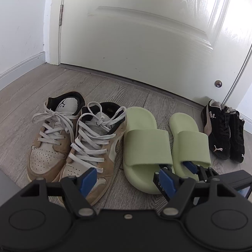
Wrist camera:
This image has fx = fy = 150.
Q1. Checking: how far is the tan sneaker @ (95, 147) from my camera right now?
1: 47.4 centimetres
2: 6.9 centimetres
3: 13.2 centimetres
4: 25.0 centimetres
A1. 4: 25.0 centimetres

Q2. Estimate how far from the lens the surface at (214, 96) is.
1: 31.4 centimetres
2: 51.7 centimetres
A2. 2: 51.7 centimetres

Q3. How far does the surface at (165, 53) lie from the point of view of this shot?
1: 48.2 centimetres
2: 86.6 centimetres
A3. 1: 48.2 centimetres

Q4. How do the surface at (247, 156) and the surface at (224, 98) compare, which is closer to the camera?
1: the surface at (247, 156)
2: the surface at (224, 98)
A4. 1: the surface at (247, 156)

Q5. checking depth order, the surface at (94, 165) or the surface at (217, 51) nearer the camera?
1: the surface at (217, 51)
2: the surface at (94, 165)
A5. 2: the surface at (94, 165)

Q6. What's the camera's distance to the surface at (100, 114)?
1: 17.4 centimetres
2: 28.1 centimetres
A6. 2: 28.1 centimetres

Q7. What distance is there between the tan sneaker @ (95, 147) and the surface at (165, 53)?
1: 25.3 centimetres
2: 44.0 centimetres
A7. 2: 44.0 centimetres

